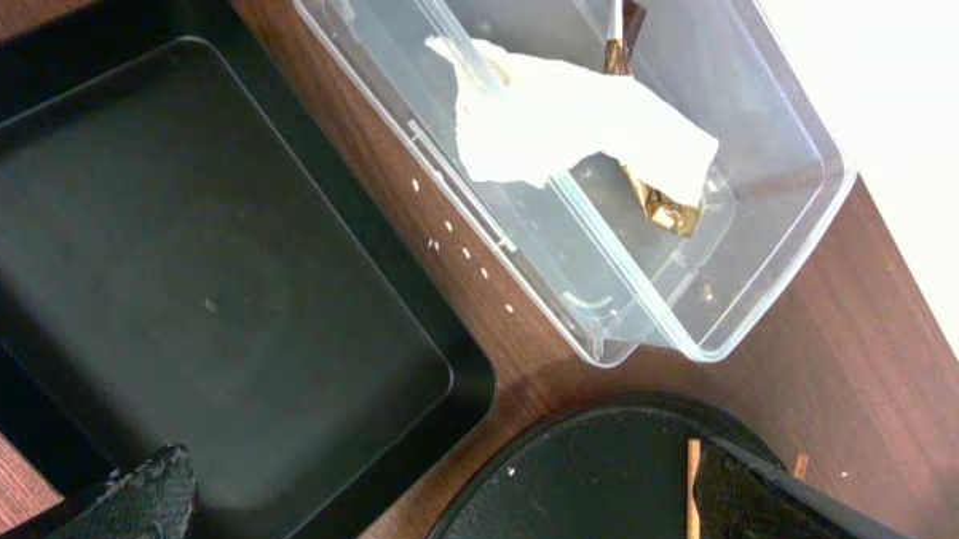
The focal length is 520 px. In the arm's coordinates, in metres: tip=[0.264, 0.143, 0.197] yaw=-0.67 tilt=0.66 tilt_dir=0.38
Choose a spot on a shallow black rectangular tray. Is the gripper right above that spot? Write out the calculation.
Shallow black rectangular tray: at (190, 302)
Going straight down, the gripper lands at: (311, 382)
Gap right in the picture ~ -0.064 m
Gap up in the picture ~ 0.042 m
Picture right, in the arm's axes = (cos(yaw), sin(yaw)) = (cos(-0.67), sin(-0.67)) = (0.784, -0.621)
Picture up, in the arm's axes = (-sin(yaw), cos(yaw)) = (0.621, 0.784)
Move = gap right * picture right + gap up * picture up = -0.064 * (0.784, -0.621) + 0.042 * (0.621, 0.784) = (-0.024, 0.073) m
Target = tip + move = (0.264, 0.143) + (-0.024, 0.073) = (0.240, 0.216) m
Length of the move = sqrt((-0.024)**2 + 0.073**2) = 0.077 m
Lined up (within 0.02 m)? 0.077 >= 0.02, so no
